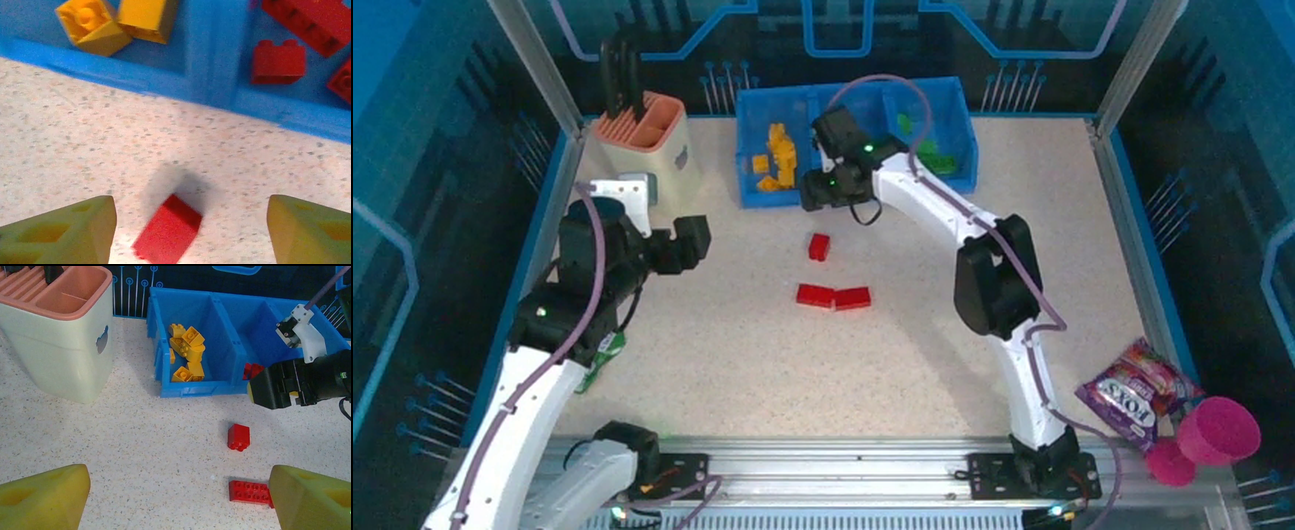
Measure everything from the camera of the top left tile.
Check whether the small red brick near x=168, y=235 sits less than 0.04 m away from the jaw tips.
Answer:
no
